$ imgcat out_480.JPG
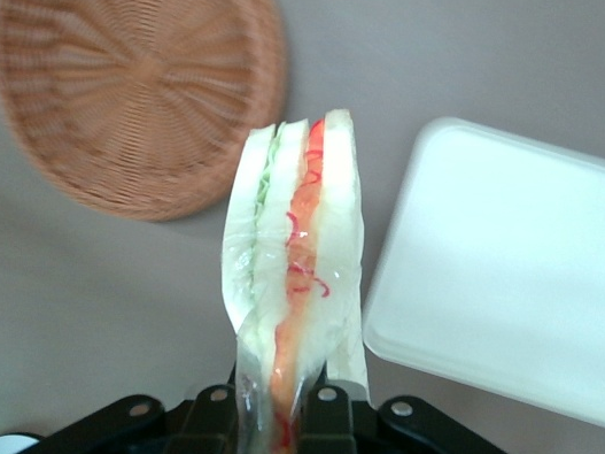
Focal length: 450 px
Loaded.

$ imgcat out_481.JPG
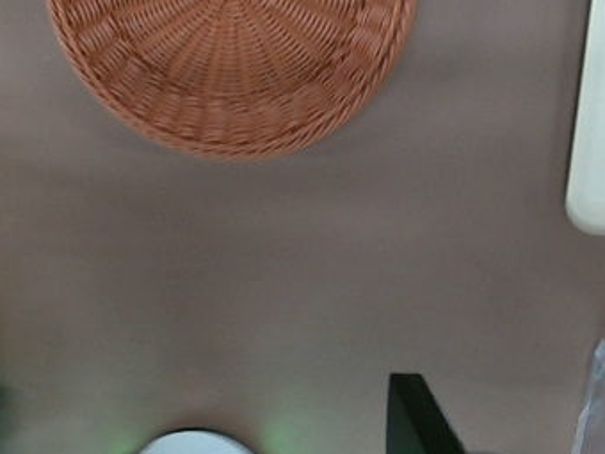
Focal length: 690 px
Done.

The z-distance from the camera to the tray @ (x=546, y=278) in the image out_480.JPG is 46 cm.
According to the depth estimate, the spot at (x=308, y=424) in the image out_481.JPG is 77 cm from the camera.
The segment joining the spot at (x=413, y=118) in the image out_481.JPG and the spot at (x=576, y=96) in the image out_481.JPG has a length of 13 cm.
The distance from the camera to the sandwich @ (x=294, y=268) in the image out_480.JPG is 14 cm.
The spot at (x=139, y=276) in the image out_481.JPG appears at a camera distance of 70 cm.
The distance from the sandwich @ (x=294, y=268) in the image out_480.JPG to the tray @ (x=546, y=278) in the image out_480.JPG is 41 cm.
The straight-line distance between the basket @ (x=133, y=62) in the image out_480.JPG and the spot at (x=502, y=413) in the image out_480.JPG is 55 cm.
